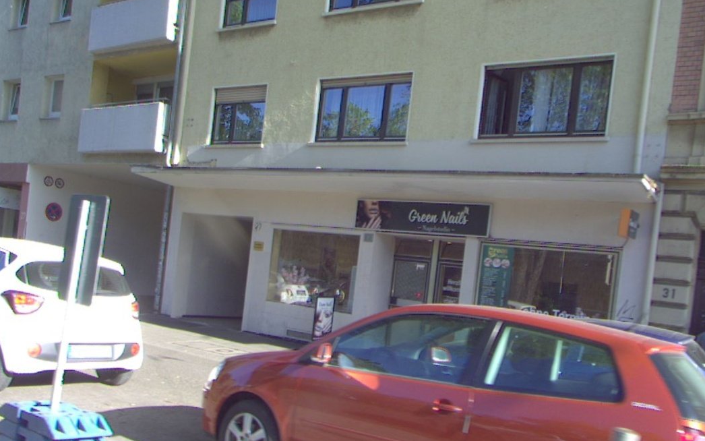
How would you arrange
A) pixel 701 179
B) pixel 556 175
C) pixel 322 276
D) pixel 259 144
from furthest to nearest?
pixel 322 276
pixel 259 144
pixel 556 175
pixel 701 179

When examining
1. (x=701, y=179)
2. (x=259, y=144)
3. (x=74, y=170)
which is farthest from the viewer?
(x=74, y=170)

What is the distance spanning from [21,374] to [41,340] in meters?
0.36

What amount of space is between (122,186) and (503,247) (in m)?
15.9

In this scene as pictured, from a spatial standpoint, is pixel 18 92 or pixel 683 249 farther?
pixel 18 92

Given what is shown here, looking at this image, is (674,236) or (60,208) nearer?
(674,236)

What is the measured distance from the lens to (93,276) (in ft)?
15.0

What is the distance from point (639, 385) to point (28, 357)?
529cm

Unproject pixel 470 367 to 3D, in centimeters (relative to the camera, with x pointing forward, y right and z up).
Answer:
(396, 72, -85)

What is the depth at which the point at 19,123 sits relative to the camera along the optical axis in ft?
70.3

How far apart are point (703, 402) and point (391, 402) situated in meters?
1.76

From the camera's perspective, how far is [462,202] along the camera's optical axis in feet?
41.7

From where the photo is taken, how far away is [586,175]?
33.2 ft

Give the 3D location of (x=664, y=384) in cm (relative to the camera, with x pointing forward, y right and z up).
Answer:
(346, 166, -84)

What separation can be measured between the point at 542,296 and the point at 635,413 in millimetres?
13789

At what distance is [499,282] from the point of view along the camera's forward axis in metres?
12.1

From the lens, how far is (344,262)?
59.8 feet

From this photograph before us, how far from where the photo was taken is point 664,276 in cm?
1055

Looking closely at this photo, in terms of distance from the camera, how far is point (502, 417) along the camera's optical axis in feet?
12.2

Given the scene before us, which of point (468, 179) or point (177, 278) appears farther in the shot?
point (177, 278)

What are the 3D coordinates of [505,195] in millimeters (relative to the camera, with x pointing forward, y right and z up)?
(11953, 2733, 415)

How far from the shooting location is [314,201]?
1473 centimetres

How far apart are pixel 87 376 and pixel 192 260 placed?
9.34 metres
